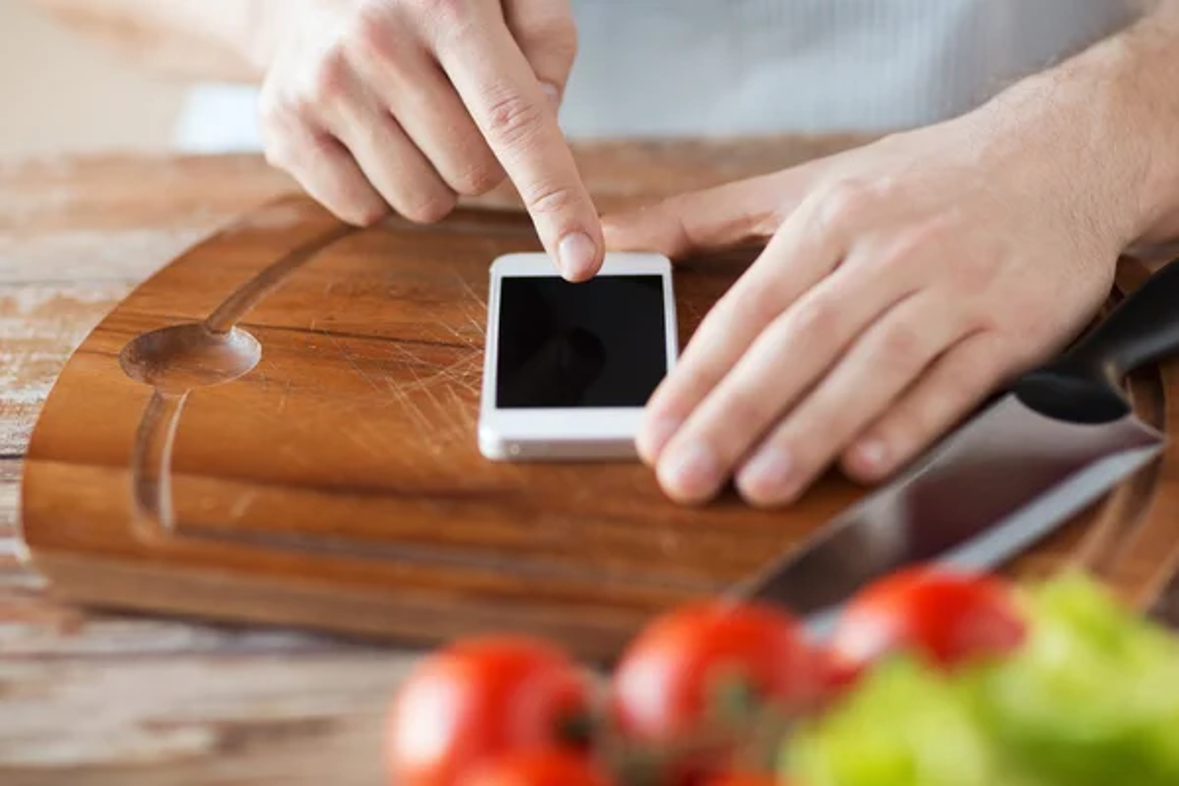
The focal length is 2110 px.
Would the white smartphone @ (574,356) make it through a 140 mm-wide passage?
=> yes
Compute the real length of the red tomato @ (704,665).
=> 48 mm or so.
